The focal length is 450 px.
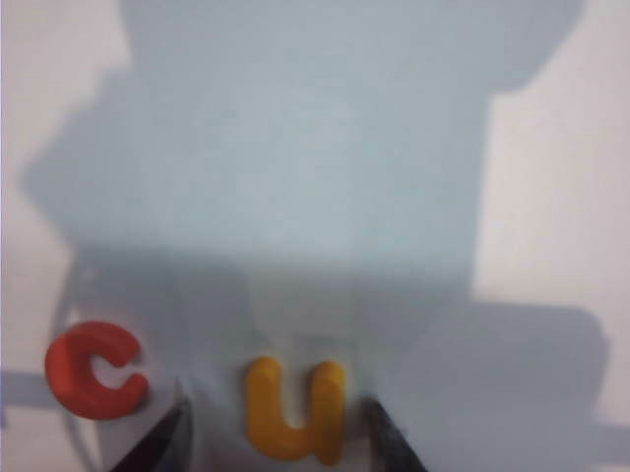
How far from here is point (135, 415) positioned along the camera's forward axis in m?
0.111

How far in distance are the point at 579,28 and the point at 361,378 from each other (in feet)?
0.263

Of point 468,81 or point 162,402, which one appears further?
point 162,402

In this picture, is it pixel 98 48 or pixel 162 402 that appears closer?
pixel 98 48

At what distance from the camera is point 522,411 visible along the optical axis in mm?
98

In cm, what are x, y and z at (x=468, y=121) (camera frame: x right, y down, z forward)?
(2.7, -2.1, 8.3)

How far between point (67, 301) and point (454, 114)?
0.309 ft

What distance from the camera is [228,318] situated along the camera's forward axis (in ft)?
0.331

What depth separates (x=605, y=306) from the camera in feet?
0.295

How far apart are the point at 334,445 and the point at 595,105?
88mm

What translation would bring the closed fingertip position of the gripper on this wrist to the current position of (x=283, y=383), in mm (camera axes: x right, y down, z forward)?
(0, -3, 8)

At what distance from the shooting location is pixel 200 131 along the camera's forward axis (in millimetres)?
90

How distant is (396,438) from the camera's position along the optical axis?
0.276 ft

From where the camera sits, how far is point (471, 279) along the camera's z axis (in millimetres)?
92

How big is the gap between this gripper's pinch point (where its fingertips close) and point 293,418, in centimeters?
1.2

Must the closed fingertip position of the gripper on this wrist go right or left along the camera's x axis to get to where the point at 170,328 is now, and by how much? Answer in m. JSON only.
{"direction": "left", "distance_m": 0.026}

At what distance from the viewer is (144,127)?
3.58 inches

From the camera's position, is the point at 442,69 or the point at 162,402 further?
the point at 162,402

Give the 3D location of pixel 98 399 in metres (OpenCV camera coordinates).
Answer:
(-0.053, 0.040, 0.108)

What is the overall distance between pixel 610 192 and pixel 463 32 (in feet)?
0.132

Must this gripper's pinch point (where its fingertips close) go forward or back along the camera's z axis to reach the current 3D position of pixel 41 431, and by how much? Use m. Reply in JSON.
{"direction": "forward", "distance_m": 0.021}

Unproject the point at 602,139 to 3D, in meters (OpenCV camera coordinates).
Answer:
(0.051, -0.017, 0.081)

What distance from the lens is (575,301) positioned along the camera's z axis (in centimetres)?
9.0

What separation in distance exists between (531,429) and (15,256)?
0.122 m

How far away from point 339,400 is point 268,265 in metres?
0.034
